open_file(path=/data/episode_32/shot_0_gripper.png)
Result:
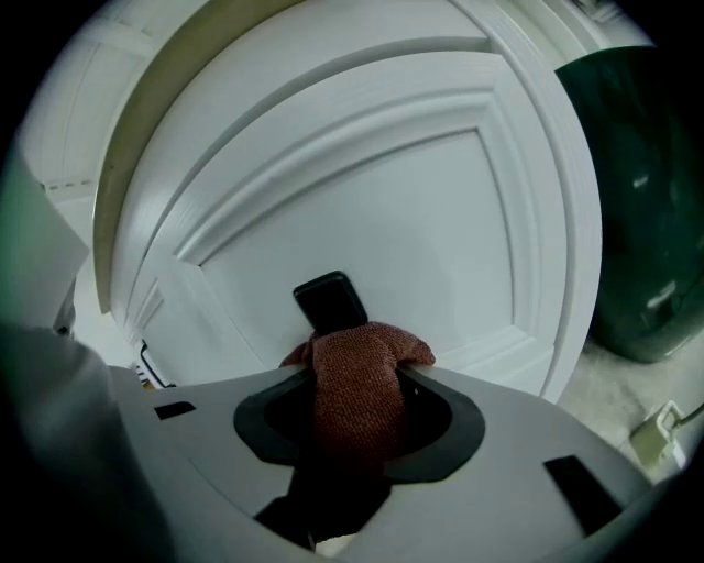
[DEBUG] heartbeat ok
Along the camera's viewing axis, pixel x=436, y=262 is 3.4 in out.
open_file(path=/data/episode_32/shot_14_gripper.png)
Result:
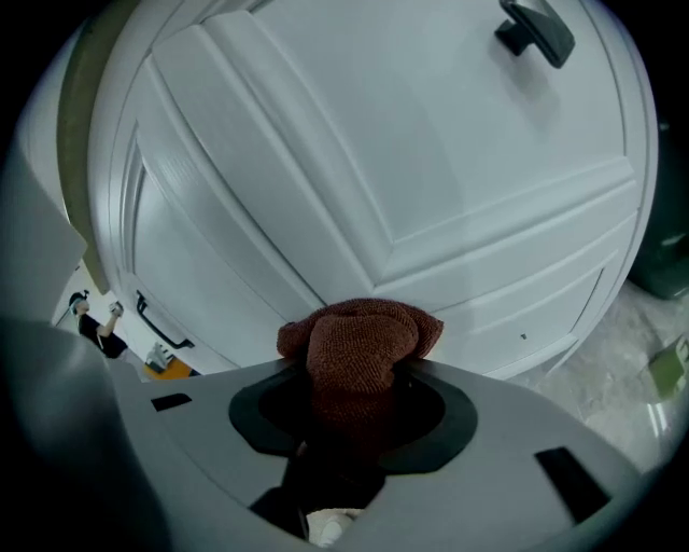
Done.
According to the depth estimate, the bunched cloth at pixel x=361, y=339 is 3.0 in from the camera.
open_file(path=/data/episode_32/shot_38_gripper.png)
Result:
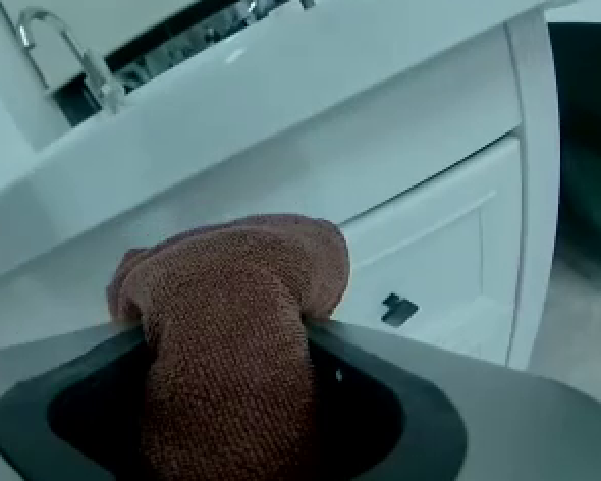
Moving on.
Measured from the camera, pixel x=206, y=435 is 2.8 in away.
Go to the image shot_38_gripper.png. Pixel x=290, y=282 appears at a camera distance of 3.8 in.
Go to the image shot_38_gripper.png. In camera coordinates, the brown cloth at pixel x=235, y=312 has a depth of 3.3 in.
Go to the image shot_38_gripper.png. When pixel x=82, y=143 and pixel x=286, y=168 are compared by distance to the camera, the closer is pixel x=82, y=143.
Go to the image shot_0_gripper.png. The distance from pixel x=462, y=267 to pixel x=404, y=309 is 1.7 in.
